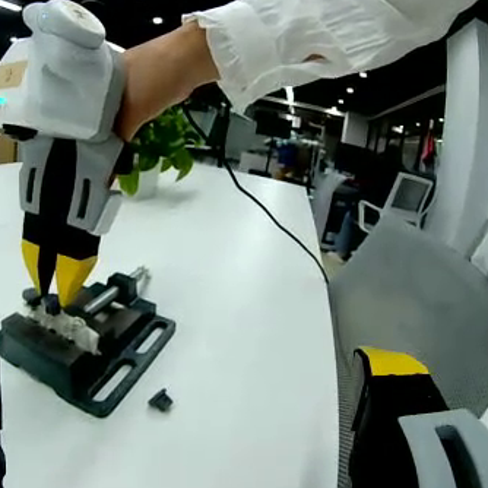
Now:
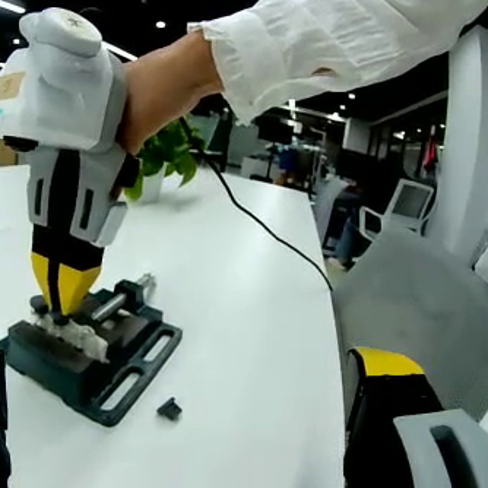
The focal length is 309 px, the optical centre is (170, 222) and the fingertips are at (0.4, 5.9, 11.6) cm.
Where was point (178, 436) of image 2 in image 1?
[172, 429]
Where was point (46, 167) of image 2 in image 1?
[40, 156]
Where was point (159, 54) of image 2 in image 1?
[156, 43]
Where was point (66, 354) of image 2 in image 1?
[58, 345]
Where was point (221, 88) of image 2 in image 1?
[216, 76]
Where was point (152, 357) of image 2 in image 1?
[145, 349]
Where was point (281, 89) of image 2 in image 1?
[274, 75]
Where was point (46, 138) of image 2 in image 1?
[46, 126]
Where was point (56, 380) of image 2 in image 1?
[48, 372]
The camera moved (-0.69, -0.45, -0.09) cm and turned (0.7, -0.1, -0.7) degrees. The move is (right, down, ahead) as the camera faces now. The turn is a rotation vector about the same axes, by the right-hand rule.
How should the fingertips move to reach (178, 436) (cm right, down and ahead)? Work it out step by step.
In image 1: (172, 429)
Lens distortion: too large to triangulate
Depth by eye ≈ 19.3 cm
Right of the camera ≈ 0.6 cm
Down from the camera ≈ 16.3 cm
Offset = (right, down, depth) − fingertips = (0.6, 16.3, 19.3) − (0.4, 5.9, 11.6) = (0.2, 10.4, 7.7) cm
If I closed now, would that point be between the fingertips? no
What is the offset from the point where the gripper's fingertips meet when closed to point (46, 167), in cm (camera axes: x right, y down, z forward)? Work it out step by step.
In image 1: (40, 156)
Lens distortion: too large to triangulate
Depth by eye ≈ 20.3 cm
Right of the camera ≈ -8.8 cm
Down from the camera ≈ -3.9 cm
Offset = (right, down, depth) − fingertips = (-8.8, -3.9, 20.3) − (0.4, 5.9, 11.6) = (-9.2, -9.8, 8.7) cm
If I closed now, would that point be between the fingertips? no
